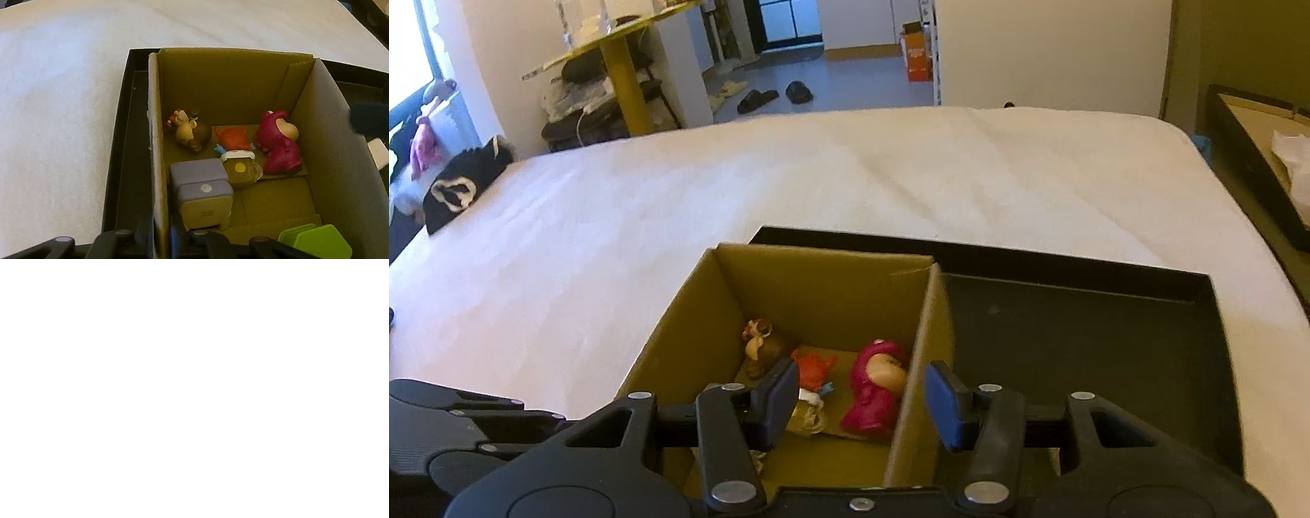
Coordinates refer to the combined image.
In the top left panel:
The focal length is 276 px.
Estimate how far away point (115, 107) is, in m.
0.311
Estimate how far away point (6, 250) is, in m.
0.213
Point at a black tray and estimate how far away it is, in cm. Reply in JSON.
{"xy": [117, 152], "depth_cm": 25.6}
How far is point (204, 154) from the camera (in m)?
0.250
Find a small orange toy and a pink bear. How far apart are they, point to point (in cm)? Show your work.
Small orange toy: at (233, 137), depth ≈ 23.8 cm
Pink bear: at (278, 144), depth ≈ 23.1 cm
Difference across the image ≈ 4.1 cm
Depth difference = 23.8 − 23.1 = 0.7 cm
Total distance = √(difference across the image² + depth difference²) = √(4.1² + 0.7²) = 4.2 cm
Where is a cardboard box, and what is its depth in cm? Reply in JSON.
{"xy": [156, 144], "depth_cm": 15.6}
